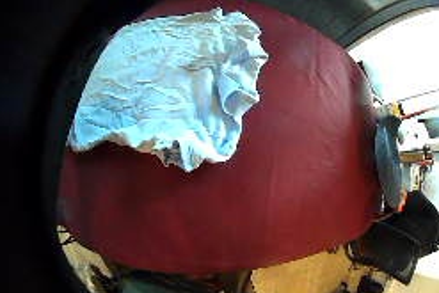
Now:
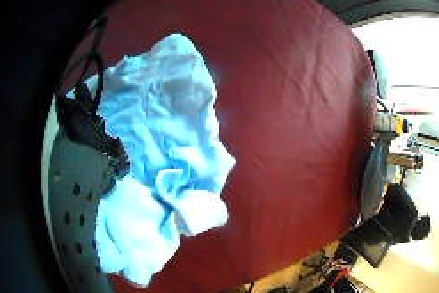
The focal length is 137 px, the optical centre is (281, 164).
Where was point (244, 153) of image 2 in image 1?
[265, 89]
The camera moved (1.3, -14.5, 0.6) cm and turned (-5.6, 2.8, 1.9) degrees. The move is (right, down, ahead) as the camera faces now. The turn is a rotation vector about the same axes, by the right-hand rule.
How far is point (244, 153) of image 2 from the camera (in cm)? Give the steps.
In image 1: (265, 89)
Lens distortion: too large to triangulate
Depth ≈ 21.3 cm
